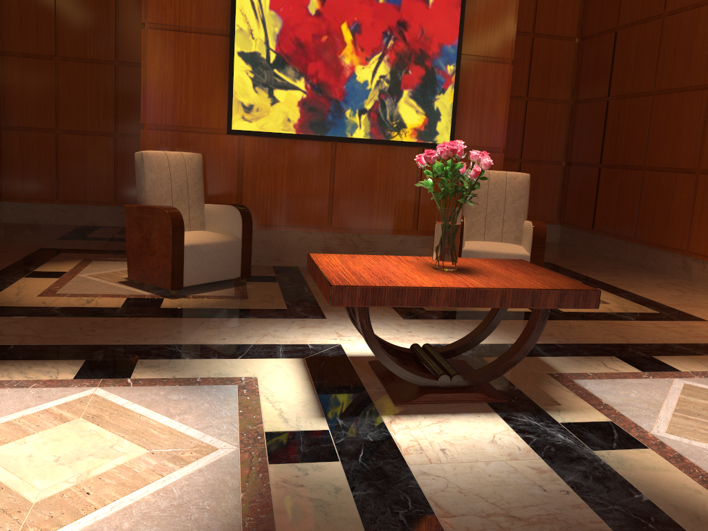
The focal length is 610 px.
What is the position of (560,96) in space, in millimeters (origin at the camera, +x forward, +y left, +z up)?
(8035, -2707, 1896)

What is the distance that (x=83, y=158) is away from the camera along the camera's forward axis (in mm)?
7011

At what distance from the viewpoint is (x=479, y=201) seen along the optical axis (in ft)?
16.9

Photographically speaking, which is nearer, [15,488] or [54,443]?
[15,488]

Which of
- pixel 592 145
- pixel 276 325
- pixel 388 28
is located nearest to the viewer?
pixel 276 325

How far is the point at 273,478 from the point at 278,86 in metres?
3.80

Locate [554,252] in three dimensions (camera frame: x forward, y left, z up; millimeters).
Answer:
(7432, -2428, -134)

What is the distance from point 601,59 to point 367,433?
665cm

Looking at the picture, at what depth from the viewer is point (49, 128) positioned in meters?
6.89

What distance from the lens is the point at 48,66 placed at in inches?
267

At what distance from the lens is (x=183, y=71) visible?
16.5 ft

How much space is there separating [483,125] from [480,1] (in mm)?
1084

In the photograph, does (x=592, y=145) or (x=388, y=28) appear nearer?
(x=388, y=28)

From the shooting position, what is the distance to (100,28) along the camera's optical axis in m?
6.84

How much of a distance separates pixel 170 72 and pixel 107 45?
240 centimetres

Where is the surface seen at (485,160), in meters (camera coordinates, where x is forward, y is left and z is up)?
(2.64, -0.57, 0.35)

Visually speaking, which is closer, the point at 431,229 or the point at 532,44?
the point at 431,229

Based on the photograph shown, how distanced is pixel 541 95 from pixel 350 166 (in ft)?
12.4

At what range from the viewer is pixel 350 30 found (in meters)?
5.17

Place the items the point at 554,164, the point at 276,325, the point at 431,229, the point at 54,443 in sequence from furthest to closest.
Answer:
the point at 554,164, the point at 431,229, the point at 276,325, the point at 54,443

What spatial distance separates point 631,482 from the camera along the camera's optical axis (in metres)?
2.08

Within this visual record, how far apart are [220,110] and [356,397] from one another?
3.25 meters

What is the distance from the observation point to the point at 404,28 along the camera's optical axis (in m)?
5.26
